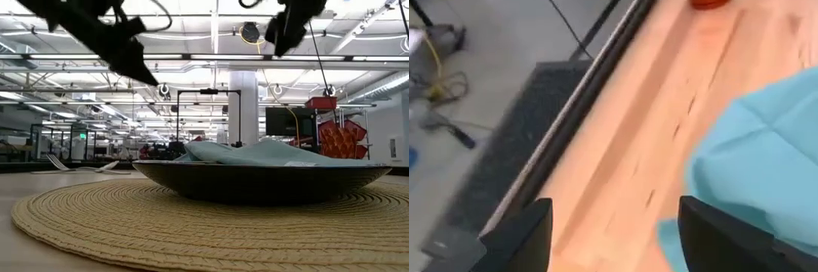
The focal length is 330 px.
In order to align with the napkin at pixel [811, 163], should the arm translate left or right? Answer in a sentence. It's right for the napkin at pixel [811, 163].
Suppose you drive the end effector forward by 10 centimetres. Would you still come up short of the napkin at pixel [811, 163]? Yep.
